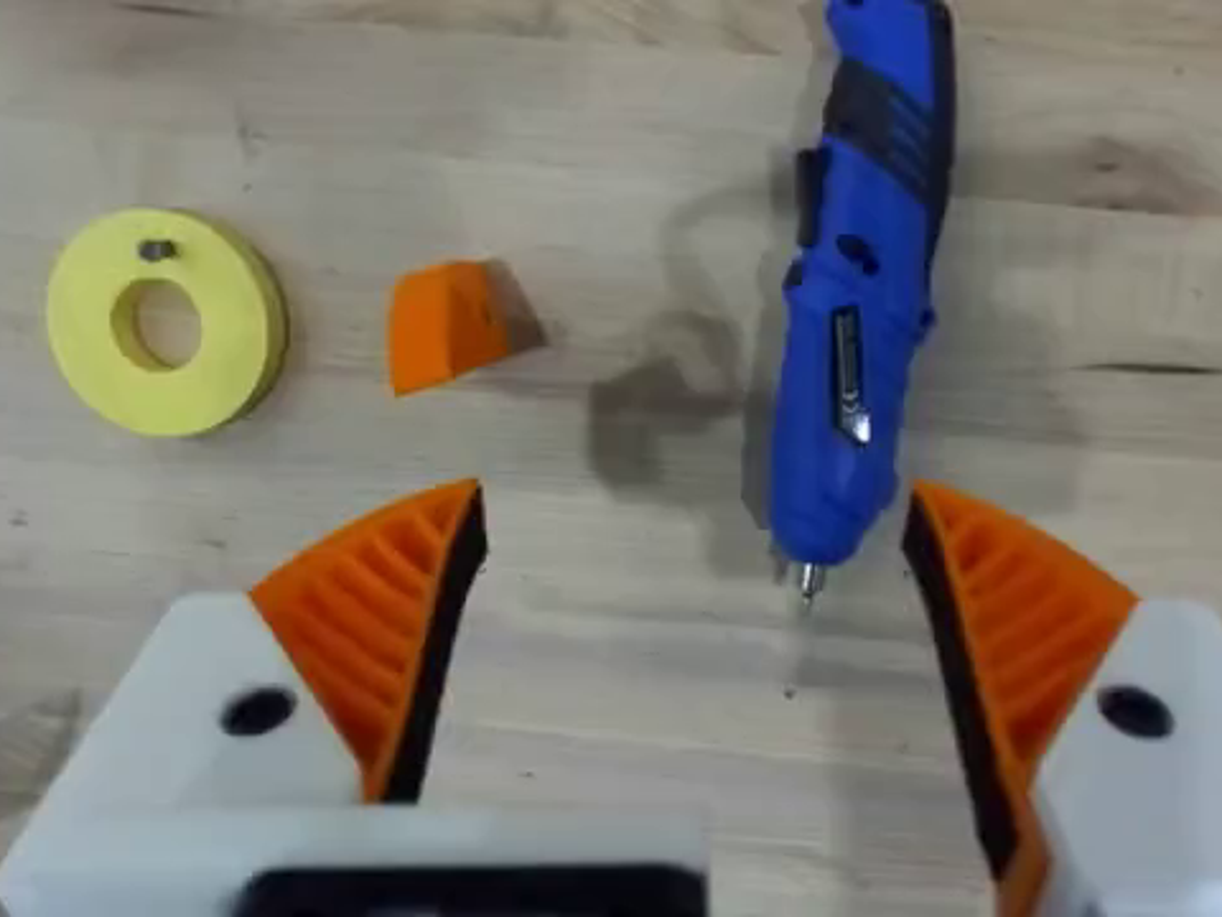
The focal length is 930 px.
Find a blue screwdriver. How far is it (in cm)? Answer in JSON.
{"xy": [871, 177], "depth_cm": 32.2}
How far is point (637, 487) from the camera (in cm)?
38.6
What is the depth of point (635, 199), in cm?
36.4
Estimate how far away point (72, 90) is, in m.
0.365
